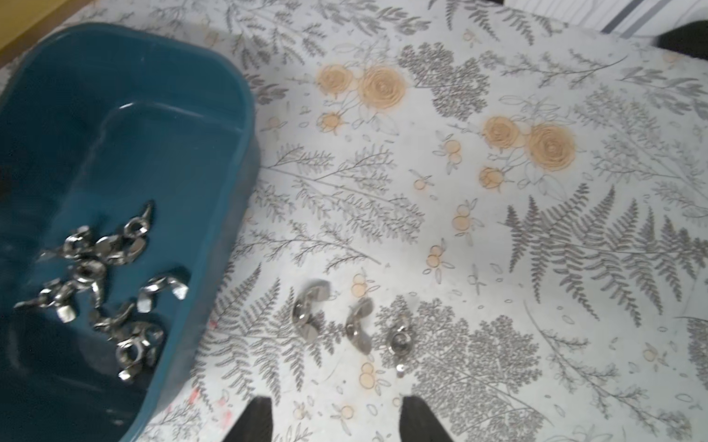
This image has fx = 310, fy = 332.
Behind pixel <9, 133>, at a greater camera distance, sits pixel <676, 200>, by 2.5 in.
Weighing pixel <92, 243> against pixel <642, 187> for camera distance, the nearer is pixel <92, 243>.
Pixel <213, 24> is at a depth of 11.4 in.
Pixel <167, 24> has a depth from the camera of 11.3 in.
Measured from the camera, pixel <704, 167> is 10.7 in away.
